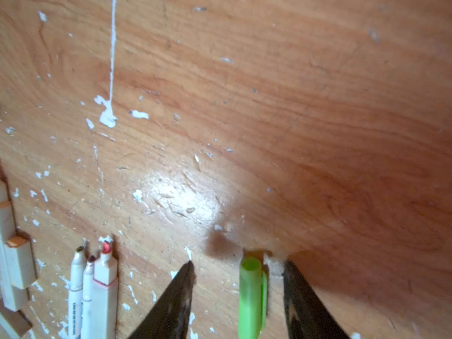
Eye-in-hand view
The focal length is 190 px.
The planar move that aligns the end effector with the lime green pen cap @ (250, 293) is 0.7 centimetres to the right and 1.1 centimetres down.
